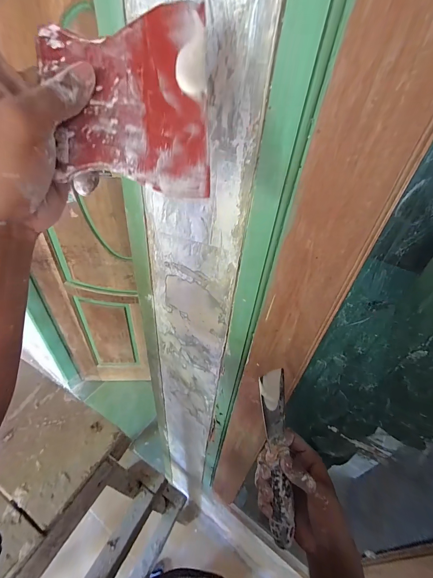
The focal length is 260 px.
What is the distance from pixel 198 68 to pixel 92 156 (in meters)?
0.086

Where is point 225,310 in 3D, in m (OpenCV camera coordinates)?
(0.013, 0.029, 0.359)

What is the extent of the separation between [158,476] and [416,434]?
60.6cm

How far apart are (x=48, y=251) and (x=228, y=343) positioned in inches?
36.17

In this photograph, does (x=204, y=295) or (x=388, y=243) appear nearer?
(x=388, y=243)

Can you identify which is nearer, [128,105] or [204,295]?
[128,105]

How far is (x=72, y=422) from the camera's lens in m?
0.432

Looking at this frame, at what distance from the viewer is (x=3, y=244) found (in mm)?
166

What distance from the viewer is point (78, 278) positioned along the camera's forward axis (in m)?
1.083

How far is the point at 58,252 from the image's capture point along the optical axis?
1009 mm

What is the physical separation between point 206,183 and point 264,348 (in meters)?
0.244

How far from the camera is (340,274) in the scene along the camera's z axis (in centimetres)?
23.7

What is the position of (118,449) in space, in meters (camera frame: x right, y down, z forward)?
(-0.162, 0.264, 0.436)

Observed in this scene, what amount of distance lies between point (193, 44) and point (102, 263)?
992mm

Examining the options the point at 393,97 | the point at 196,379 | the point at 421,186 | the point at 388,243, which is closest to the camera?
the point at 393,97

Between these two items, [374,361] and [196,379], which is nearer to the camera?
[374,361]

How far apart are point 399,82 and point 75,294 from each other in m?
1.221

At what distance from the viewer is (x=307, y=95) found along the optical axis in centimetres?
18.6

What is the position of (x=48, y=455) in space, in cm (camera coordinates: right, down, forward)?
(-25.4, 25.0, 39.8)

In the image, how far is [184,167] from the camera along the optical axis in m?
0.168

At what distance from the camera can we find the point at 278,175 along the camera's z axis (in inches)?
8.85

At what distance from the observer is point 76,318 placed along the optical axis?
1.245 meters

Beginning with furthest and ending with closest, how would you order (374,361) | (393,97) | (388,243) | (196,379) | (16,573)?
(196,379), (16,573), (374,361), (388,243), (393,97)
